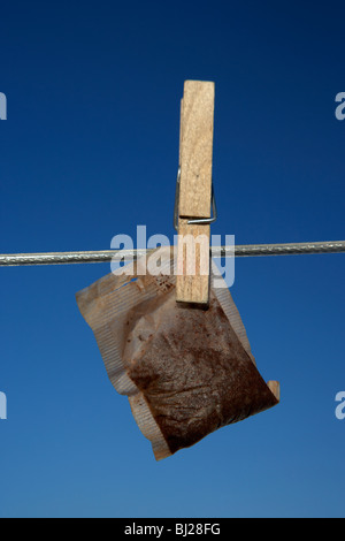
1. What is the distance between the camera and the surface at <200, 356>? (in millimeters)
The surface at <200, 356> sits about 340 millimeters away.
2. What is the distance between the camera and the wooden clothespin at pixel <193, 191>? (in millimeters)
The wooden clothespin at pixel <193, 191> sits about 324 millimeters away.
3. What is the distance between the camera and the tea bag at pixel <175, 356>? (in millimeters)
The tea bag at pixel <175, 356> sits about 338 millimeters away.
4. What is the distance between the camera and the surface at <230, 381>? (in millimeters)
The surface at <230, 381> sits about 340 millimeters away.
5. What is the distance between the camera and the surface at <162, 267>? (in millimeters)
The surface at <162, 267> sits about 346 millimeters away.
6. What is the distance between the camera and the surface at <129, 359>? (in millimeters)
The surface at <129, 359> sits about 341 millimeters away.
